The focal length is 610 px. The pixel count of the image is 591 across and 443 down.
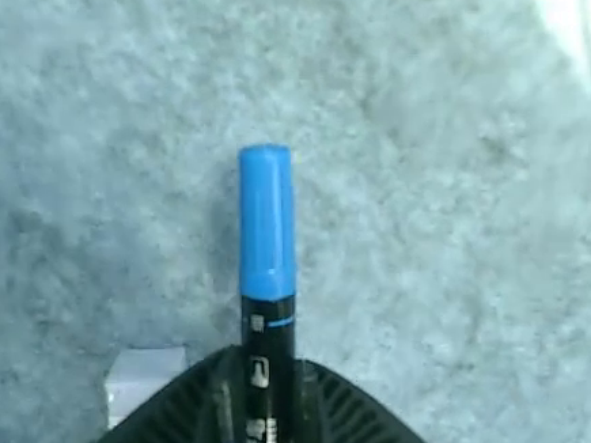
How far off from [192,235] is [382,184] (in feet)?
0.143

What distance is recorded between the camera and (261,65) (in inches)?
4.97

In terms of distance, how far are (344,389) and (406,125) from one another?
5.6cm

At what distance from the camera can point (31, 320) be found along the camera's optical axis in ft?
0.470

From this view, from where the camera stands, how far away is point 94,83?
0.417ft

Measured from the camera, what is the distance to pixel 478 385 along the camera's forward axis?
0.487 ft

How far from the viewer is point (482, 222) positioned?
0.447ft

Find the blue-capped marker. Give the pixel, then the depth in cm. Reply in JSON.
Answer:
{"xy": [265, 320], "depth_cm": 11.6}

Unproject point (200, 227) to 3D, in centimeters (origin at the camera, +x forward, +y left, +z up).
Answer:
(13.6, 2.1, -0.1)

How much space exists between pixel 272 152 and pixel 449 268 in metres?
0.053

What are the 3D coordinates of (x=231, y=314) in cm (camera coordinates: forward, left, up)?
(14.3, 1.5, -2.2)

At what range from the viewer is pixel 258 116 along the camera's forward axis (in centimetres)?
12.9

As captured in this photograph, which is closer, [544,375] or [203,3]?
[203,3]

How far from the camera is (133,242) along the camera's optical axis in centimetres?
13.8

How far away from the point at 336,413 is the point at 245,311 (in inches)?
1.03

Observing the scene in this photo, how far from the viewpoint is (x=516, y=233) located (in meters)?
0.137
